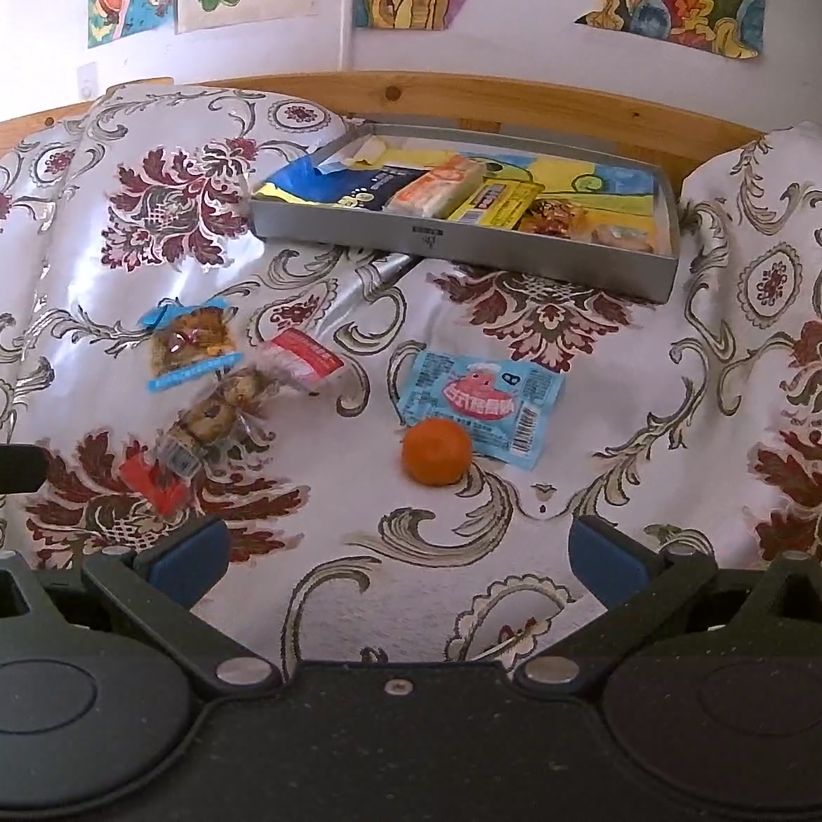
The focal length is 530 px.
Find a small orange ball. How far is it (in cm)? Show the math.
Pixel: (434, 446)
Opposite edges: (401, 452), (472, 452)
Apparent span = 472 − 401 = 71 px
Real span ≈ 3.7 cm
Depth = focal length × real span ÷ apparent span = 530 × 3.7 ÷ 71 = 27.6 cm
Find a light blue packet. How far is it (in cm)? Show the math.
Pixel: (500, 399)
Opposite edges: (409, 376), (545, 421)
Apparent span = √((545 − 409)² + (421 − 376)²) = 143 px
Real span ≈ 8.6 cm
Depth = focal length × real span ÷ apparent span = 530 × 8.6 ÷ 143 = 31.9 cm
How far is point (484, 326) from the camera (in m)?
0.34
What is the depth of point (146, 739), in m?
0.04
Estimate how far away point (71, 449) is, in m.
0.27
